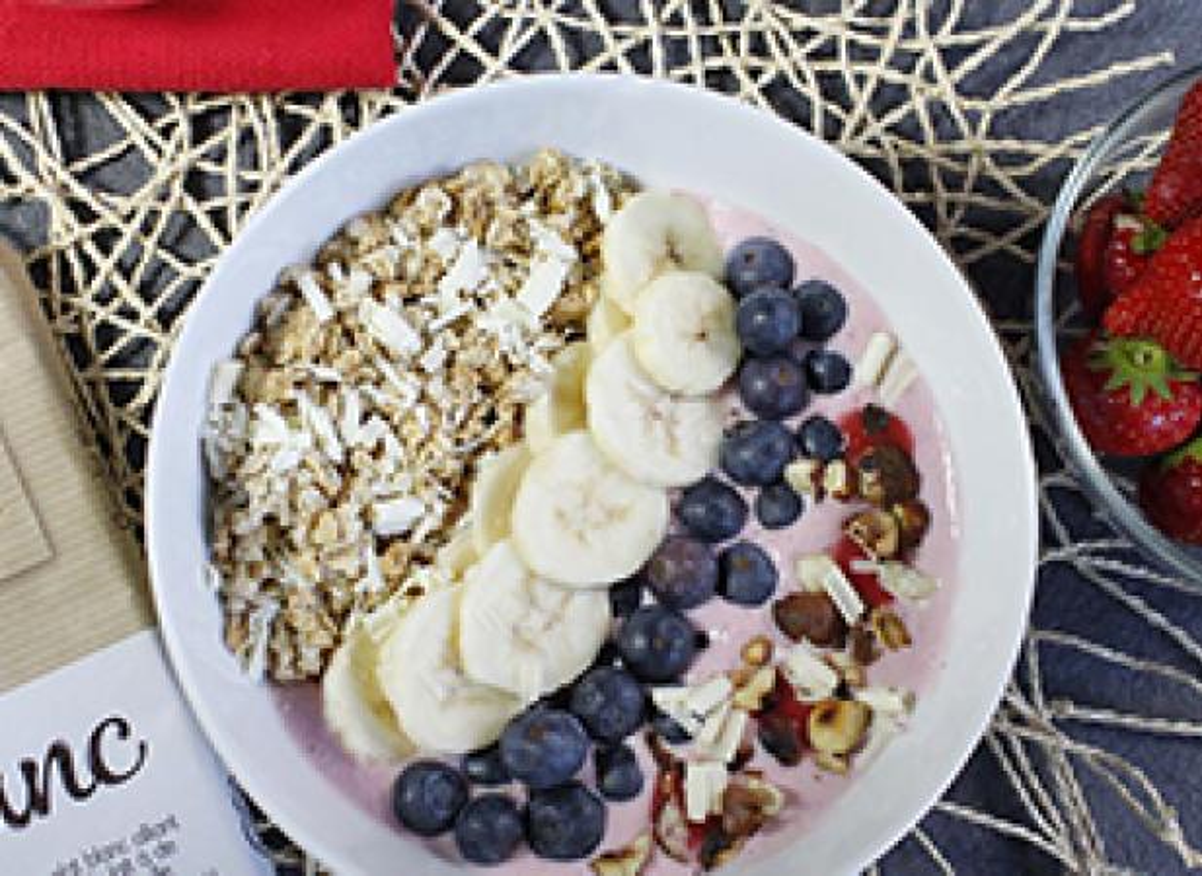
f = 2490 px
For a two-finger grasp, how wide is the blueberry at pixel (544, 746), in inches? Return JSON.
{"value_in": 0.6}
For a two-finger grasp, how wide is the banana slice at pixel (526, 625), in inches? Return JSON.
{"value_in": 1.0}
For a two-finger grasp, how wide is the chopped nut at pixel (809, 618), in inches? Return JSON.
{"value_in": 0.4}
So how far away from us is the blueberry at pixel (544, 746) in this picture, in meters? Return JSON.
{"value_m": 0.446}
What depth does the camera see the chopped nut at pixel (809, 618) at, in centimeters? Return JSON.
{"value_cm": 45.7}
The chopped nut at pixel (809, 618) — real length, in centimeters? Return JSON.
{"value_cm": 1.4}
